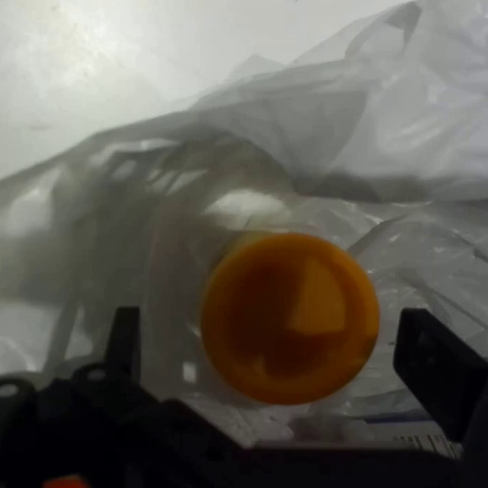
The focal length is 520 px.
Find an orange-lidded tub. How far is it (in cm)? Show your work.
Pixel: (289, 320)
Endpoints: (199, 318), (378, 318)
Size in pixels = 378 - 199 = 179 px
Actual size ≈ 5.0 cm
Distance from the camera = focal length · actual size / size in pixels = 520 · 5.0 / 179 = 14.5 cm
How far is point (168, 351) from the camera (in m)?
0.206
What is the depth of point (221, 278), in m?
0.146
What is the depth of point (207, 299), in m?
0.146
